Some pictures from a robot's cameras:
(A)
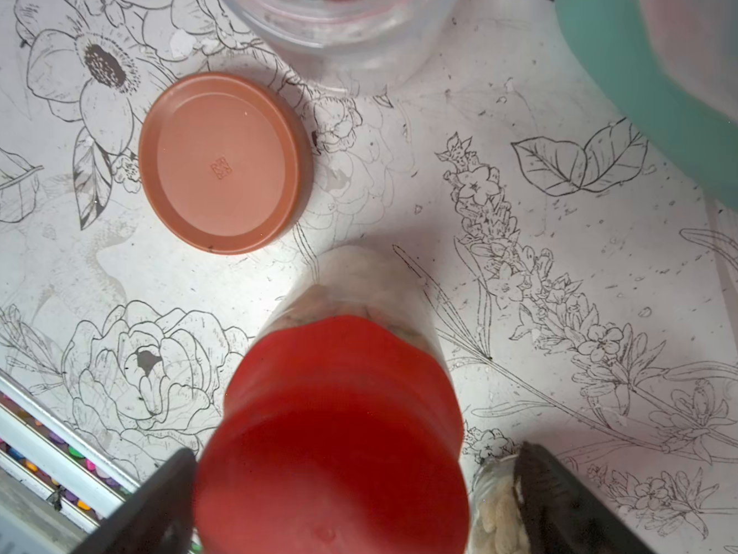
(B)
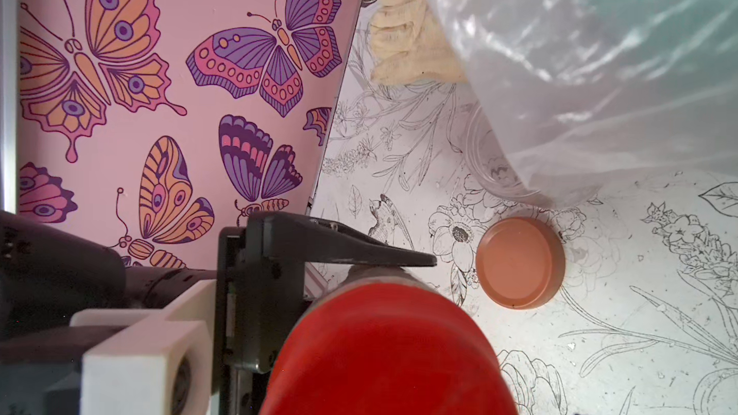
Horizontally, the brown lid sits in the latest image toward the right.
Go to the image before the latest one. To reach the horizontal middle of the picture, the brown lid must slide right.
